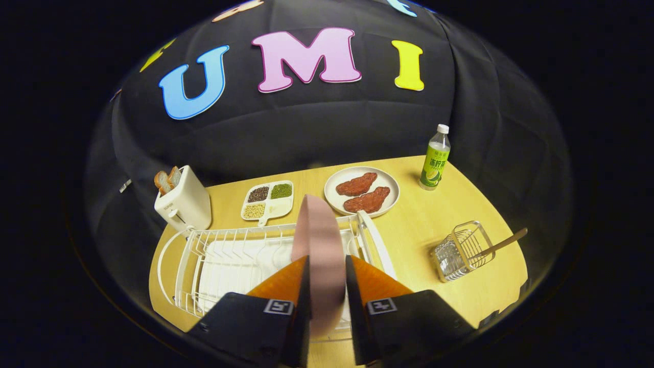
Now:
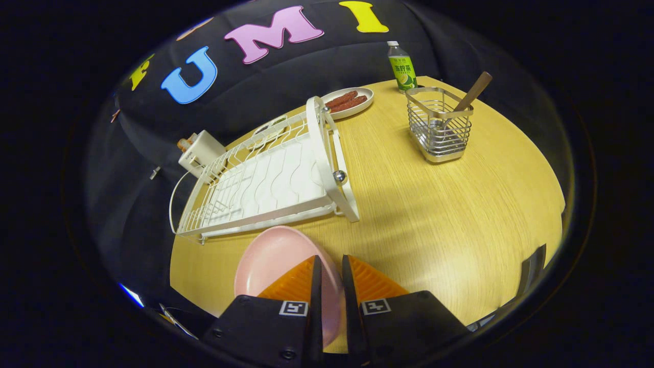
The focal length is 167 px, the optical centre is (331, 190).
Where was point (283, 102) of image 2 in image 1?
[287, 158]
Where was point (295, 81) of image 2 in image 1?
[307, 135]
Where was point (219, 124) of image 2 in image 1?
[206, 160]
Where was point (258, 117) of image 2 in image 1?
[254, 167]
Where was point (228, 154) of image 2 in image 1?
[223, 231]
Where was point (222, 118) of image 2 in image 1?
[210, 154]
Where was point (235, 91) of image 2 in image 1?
[236, 126]
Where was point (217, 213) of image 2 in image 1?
[207, 291]
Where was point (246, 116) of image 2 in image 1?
[239, 160]
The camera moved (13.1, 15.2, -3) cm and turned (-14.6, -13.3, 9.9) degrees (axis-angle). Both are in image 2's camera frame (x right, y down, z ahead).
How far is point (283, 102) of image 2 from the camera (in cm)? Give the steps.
Match in image 1: (287, 158)
Lens distortion: too large to triangulate
Estimated depth ≈ 58.2 cm
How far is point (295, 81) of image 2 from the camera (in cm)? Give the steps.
Match in image 1: (307, 135)
Lens distortion: too large to triangulate
Estimated depth ≈ 51.1 cm
